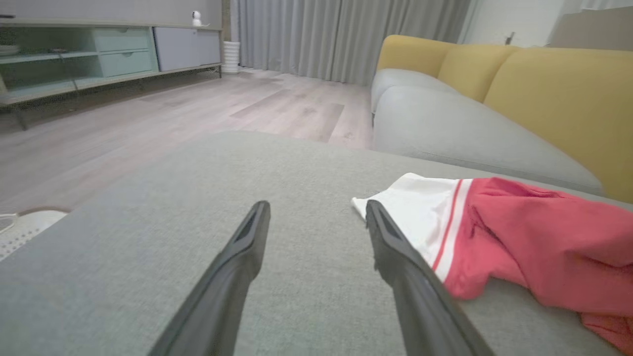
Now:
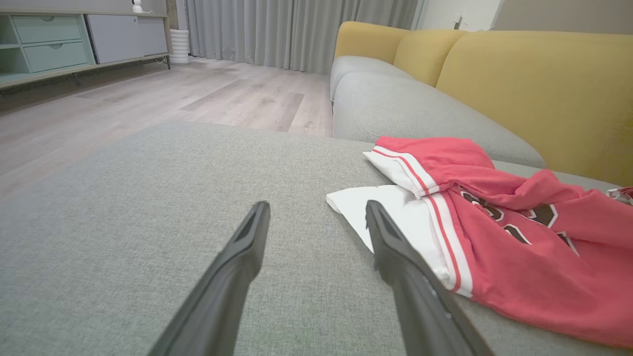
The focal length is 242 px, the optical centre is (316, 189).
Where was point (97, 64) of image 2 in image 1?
[159, 71]
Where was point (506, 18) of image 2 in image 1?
[565, 34]
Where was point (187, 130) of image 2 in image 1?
[248, 138]
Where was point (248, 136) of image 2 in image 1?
[302, 147]
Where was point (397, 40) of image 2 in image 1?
[443, 53]
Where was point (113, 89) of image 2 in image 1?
[172, 94]
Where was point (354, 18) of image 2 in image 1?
[398, 31]
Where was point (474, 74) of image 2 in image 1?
[527, 92]
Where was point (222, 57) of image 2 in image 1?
[268, 68]
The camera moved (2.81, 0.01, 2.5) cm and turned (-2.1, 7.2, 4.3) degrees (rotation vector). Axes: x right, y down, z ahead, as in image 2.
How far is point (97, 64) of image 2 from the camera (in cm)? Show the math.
In image 1: (159, 71)
Lens distortion: too large to triangulate
Estimated depth ≈ 165.6 cm
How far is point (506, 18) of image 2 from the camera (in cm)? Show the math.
In image 1: (565, 34)
Lens distortion: too large to triangulate
Estimated depth ≈ 139.7 cm
